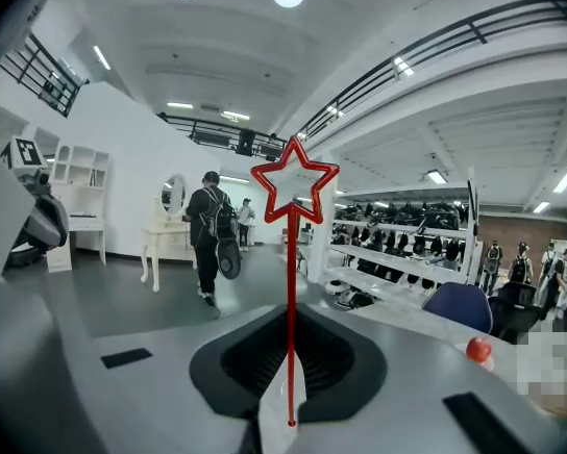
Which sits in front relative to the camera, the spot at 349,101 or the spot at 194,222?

The spot at 194,222.

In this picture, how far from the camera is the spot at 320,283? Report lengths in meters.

~2.70 metres.

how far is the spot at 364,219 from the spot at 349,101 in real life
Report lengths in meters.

~2.45 metres.

